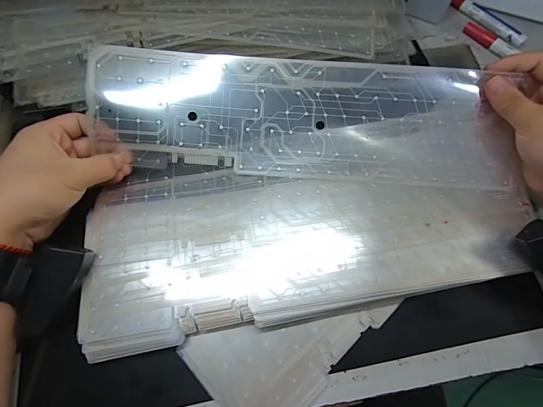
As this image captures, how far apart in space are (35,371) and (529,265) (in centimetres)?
43.3

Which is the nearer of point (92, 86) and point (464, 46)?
point (92, 86)

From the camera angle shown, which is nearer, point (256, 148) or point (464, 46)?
point (256, 148)

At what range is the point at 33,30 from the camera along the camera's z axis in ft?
1.017

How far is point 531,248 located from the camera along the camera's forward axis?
27.4cm

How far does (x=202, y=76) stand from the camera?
0.296 m

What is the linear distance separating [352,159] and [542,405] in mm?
1186

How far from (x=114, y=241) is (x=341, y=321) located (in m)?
0.218

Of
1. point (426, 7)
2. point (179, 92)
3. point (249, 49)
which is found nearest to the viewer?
point (179, 92)

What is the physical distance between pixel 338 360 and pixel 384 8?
373 millimetres

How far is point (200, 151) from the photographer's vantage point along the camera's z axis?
29.9 cm

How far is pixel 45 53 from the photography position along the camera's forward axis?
1.002 ft

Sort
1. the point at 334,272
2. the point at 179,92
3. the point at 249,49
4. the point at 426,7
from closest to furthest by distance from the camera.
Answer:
1. the point at 334,272
2. the point at 179,92
3. the point at 249,49
4. the point at 426,7

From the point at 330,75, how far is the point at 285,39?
8.1 cm

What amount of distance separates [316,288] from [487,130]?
23.1cm

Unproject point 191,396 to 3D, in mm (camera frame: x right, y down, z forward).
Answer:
(-66, 160, 253)

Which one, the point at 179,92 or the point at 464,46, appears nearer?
the point at 179,92

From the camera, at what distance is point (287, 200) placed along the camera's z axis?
29.1 cm

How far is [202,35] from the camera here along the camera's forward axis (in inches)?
12.93

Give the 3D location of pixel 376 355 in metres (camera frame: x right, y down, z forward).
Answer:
(0.093, 0.135, 0.271)

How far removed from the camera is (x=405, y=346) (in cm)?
27.3

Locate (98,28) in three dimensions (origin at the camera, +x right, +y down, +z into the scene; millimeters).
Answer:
(-178, -180, 315)

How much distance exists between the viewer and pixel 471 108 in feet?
0.976
